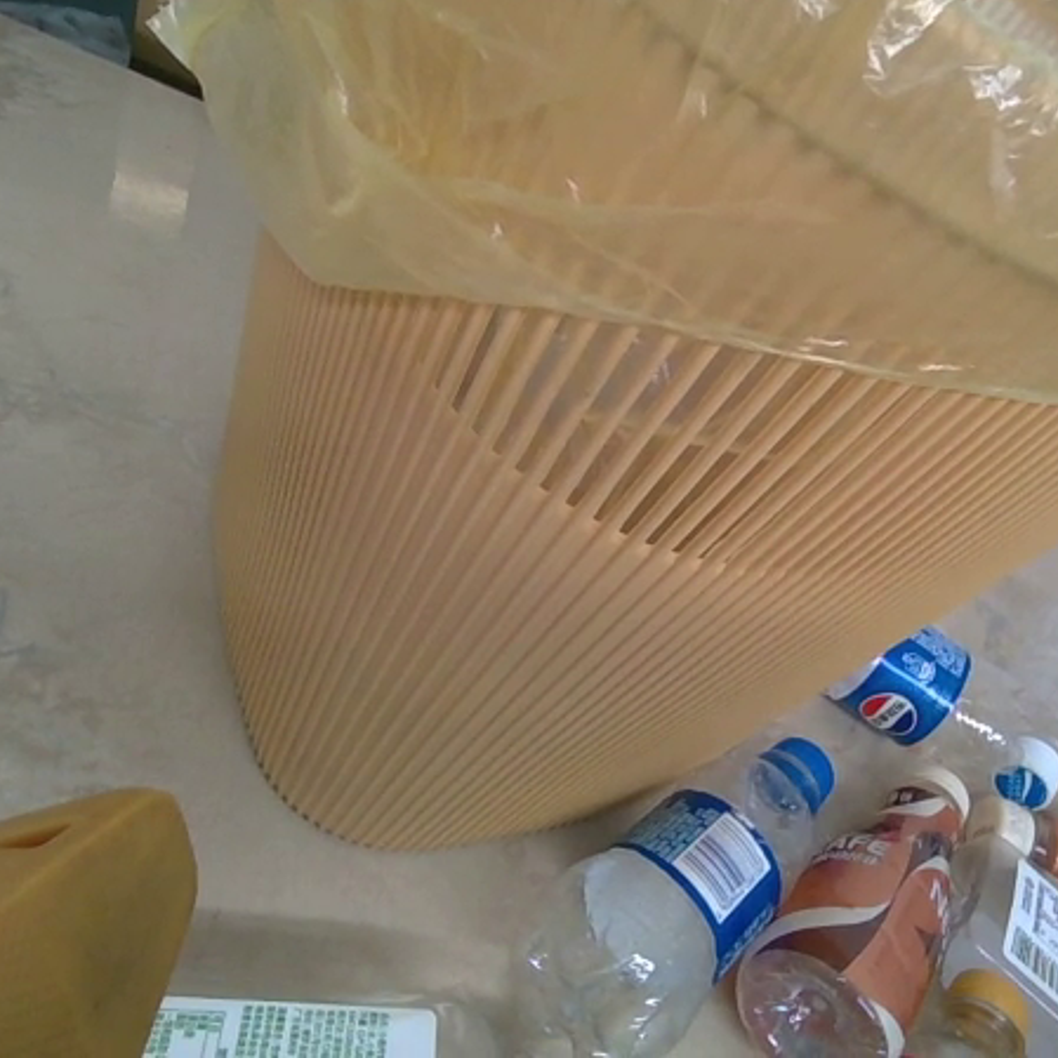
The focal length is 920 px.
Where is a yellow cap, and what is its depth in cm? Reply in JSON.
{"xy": [988, 988], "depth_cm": 35.4}
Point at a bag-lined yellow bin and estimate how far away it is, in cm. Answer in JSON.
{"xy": [731, 286], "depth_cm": 12.7}
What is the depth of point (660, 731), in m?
0.272
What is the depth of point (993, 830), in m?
0.430
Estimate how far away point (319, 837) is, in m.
0.307
